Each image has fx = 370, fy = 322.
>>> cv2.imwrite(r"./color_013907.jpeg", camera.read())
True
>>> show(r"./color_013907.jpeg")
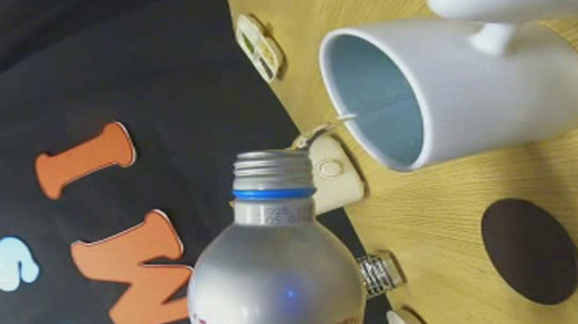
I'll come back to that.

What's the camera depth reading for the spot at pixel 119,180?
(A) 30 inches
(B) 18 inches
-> A
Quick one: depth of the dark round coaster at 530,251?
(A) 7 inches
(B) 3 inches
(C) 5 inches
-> A
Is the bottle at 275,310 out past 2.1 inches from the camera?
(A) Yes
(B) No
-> A
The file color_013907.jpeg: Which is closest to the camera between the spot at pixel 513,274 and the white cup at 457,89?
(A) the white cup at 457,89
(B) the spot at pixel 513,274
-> A
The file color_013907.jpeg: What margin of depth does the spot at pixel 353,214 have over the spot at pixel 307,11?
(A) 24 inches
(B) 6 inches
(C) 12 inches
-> C
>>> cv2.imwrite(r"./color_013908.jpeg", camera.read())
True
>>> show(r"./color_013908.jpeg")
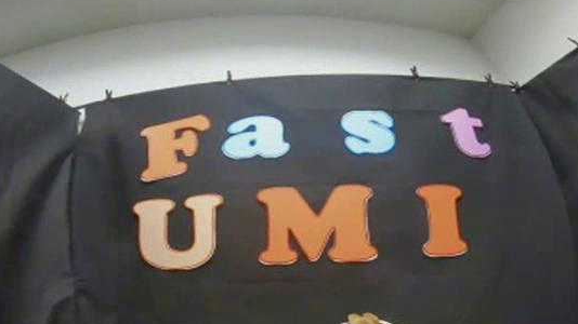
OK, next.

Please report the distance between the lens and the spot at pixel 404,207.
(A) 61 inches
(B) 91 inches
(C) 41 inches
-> C
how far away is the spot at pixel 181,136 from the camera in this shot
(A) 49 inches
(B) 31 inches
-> A
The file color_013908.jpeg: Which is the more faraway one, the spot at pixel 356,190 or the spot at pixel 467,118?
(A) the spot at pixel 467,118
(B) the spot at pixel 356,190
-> A
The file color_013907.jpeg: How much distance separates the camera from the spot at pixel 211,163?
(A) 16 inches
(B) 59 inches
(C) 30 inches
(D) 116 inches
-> C
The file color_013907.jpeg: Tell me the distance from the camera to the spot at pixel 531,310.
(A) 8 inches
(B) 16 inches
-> A
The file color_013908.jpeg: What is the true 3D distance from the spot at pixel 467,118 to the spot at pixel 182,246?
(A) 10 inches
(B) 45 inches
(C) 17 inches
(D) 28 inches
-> B
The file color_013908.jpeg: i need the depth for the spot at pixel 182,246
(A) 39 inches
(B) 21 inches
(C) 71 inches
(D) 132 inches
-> A
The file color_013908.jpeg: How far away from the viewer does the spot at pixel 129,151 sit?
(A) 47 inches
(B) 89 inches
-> A
